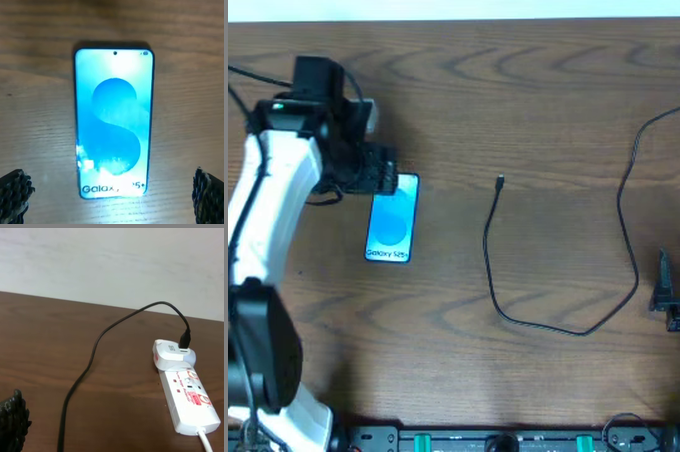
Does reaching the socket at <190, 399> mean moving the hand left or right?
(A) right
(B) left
(A) right
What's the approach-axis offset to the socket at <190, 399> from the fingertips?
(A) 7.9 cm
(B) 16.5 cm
(B) 16.5 cm
